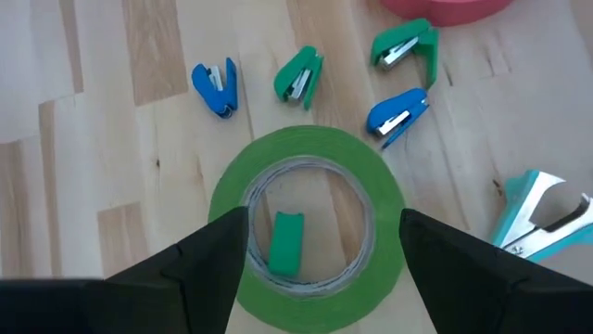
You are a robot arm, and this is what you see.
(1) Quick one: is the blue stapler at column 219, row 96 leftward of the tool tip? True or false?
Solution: True.
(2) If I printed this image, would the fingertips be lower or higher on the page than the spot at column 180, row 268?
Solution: Higher.
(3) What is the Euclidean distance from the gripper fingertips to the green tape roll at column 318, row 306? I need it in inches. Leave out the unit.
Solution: 3.4
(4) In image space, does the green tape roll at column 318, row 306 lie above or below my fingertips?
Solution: Below.
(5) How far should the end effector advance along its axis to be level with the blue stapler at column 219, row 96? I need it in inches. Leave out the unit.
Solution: 4.5
